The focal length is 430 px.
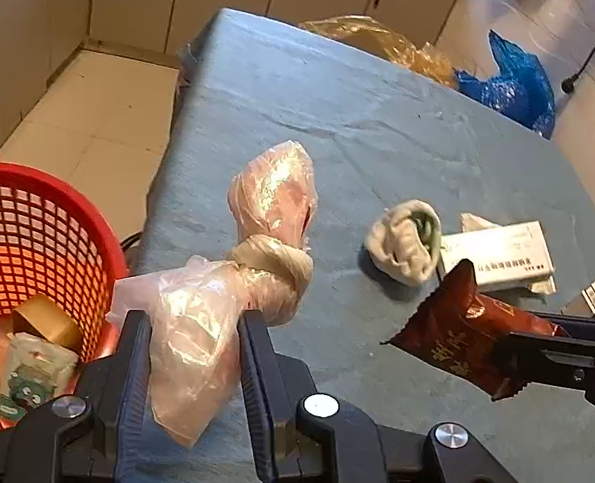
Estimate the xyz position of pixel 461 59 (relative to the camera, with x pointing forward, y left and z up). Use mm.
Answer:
(1426, -640, 644)

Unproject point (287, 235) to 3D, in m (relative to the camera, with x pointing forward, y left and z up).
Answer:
(0.139, 0.003, 0.002)

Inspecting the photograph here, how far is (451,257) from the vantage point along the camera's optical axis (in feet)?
1.171

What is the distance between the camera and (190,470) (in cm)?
19.2

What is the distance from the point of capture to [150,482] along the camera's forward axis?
0.589ft

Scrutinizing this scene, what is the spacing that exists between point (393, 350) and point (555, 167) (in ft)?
1.951

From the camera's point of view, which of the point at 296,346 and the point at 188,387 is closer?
the point at 188,387

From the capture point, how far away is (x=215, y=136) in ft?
1.185

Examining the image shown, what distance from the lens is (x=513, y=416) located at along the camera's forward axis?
0.983ft

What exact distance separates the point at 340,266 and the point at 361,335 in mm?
58

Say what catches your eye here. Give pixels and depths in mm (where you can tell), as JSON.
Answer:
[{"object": "blue-grey clothed table", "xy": [374, 136], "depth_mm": 470}, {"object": "knotted clear plastic bag", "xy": [239, 277]}]

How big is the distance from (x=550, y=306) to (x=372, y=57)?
1.469 feet

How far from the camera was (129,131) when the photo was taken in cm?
137.3

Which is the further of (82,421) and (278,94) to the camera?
(278,94)

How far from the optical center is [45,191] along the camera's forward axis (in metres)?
0.260

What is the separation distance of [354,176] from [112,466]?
36.4 cm

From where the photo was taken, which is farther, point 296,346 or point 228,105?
point 228,105

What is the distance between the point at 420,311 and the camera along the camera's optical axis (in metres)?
0.175
